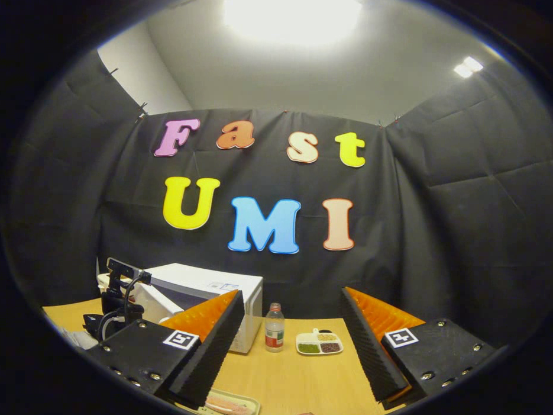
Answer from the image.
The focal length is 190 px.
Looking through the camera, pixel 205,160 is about 0.998 m away.
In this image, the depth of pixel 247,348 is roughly 0.417 m.
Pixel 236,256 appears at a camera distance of 0.878 m.
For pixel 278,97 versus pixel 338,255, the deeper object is pixel 278,97.
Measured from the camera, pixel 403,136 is 0.740 m away.
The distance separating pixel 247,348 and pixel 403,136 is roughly 1.194 m.
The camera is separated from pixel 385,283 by 0.772 m.
